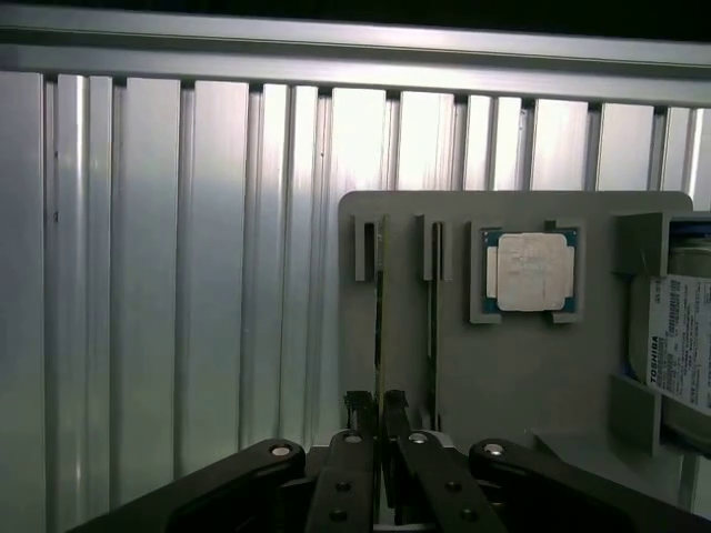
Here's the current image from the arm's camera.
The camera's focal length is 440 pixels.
<question>Guess how far the square silver processor chip seen at (532,271) is from the lens. I need it in centimetres.</question>
<answer>23.9 cm</answer>
<question>I want to know how far the grey holder block seen at (523,390) is from the camera. I need it in centimetres.</question>
<answer>25.7 cm</answer>
<question>What's the 3D distance the labelled hard drive seen at (678,332) to the grey holder block seen at (523,390), in centimetres?</question>
<answer>8.4 cm</answer>
<question>Give me the range from the camera to the spot at pixel (203,18). I need it in centimetres.</question>
<answer>24.8 cm</answer>
<question>how far is the square silver processor chip seen at (532,271) from the spot at pixel (409,308) in real life
I need it in centimetres.</question>
<answer>7.1 cm</answer>
<question>Report the depth value at the labelled hard drive seen at (678,332). I need it in centimetres.</question>
<answer>21.1 cm</answer>
<question>Less than 20 cm from the camera: is that where the spot at pixel (506,233) is?</question>
<answer>nope</answer>
